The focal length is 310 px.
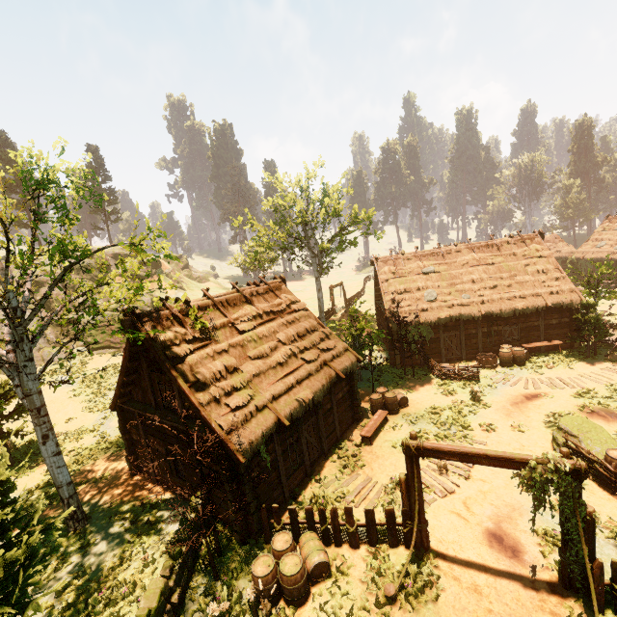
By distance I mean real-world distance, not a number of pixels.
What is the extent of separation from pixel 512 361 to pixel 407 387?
23.1ft

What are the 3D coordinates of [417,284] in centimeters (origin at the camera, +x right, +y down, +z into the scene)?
(804, -174, 2267)

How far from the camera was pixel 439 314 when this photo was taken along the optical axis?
21.1m

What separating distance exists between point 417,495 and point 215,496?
712 cm

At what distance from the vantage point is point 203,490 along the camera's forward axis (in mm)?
9453

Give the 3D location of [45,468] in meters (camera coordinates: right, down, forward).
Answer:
(-14.17, 8.61, 16.64)

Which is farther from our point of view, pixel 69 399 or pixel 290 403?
pixel 69 399

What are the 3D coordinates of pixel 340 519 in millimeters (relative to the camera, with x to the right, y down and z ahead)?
(1112, 7255, 10625)

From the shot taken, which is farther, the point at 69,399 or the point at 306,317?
the point at 69,399

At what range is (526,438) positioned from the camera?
1318 centimetres

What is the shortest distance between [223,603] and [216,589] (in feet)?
4.49

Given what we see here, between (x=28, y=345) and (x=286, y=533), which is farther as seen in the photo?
(x=28, y=345)

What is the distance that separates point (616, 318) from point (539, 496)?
1053 inches

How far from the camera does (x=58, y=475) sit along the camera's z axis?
456 inches

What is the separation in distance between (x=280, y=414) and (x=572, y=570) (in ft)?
28.1

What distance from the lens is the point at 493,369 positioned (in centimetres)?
1977

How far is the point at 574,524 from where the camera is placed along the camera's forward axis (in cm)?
707

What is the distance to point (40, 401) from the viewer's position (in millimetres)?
11336

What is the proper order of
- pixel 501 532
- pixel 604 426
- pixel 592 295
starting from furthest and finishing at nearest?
pixel 592 295 → pixel 604 426 → pixel 501 532

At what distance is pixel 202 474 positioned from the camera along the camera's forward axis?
36.9ft

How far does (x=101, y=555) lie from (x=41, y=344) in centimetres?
2814

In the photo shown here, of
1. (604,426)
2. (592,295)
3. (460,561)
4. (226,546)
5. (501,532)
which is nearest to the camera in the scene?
(460,561)

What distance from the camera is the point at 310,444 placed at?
1337cm
